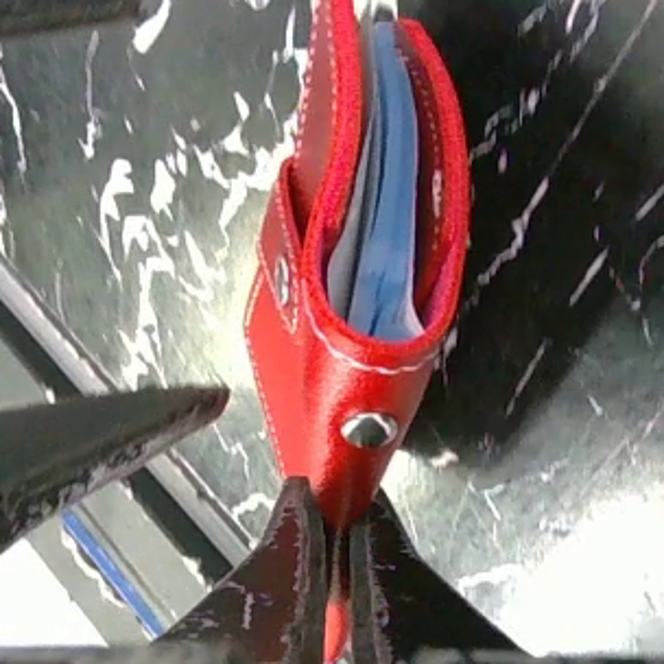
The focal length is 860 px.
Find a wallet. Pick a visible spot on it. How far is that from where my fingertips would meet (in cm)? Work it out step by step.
Where the fingertips would meet: pixel (343, 501), depth ~ 14.9 cm
Wallet: pixel (361, 243), depth ~ 10.5 cm
Forward = object depth - fingertip depth = 10.5 - 14.9 = -4.4 cm
Right of the fingertips ~ 0.3 cm
Down from the fingertips ~ -3.7 cm
Distance = sqrt(forward**2 + right**2 + down**2) = sqrt((-4.4)**2 + 0.3**2 + (-3.7)**2) = 5.8 cm
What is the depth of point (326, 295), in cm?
10.1
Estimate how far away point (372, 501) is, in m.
0.123
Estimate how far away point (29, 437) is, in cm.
15.4
